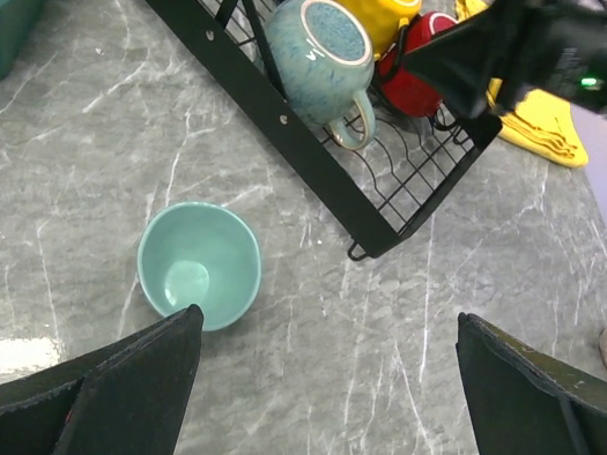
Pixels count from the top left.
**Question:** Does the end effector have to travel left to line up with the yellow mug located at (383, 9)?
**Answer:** No.

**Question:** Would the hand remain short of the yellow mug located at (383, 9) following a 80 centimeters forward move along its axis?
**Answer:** No.

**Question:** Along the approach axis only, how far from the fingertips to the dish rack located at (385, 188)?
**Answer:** 0.322 meters.

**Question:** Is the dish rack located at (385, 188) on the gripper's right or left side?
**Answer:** Right.

